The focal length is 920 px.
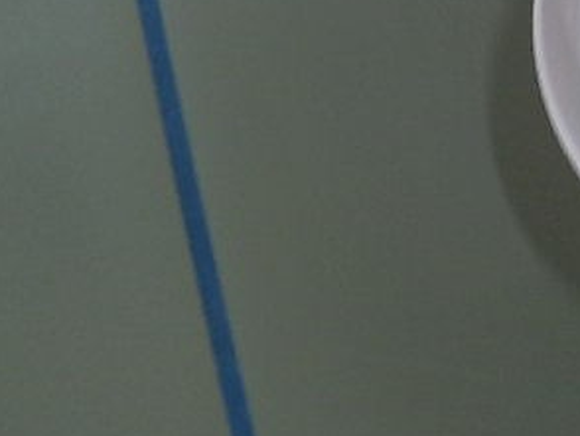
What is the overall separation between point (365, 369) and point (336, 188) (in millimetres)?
75

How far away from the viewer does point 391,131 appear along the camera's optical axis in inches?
14.96

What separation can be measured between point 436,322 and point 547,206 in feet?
0.214

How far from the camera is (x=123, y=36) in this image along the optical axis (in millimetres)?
407

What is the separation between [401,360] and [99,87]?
6.84 inches

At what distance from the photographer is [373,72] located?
1.261 ft

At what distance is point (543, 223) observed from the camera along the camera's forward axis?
0.364 meters

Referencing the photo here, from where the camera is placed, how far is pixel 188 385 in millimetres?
386

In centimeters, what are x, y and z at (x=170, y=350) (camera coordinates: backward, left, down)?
(-38.9, 4.8, 5.4)

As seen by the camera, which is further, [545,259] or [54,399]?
[54,399]

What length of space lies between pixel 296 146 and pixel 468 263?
0.087m

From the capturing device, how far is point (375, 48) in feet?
1.265

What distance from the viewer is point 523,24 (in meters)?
0.375

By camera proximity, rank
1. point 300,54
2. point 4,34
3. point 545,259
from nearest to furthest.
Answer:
1. point 545,259
2. point 300,54
3. point 4,34

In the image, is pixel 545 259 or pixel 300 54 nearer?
pixel 545 259

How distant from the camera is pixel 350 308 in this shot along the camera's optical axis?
375 millimetres

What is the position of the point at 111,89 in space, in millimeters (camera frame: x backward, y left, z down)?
(-406, 76, -55)

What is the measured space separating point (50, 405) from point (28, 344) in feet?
0.088

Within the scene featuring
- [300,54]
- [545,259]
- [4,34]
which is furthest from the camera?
[4,34]

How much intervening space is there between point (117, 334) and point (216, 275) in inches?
1.87

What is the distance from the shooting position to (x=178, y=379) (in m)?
0.387

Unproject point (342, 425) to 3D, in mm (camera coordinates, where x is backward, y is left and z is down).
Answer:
(-371, -21, 83)

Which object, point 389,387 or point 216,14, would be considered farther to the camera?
point 216,14
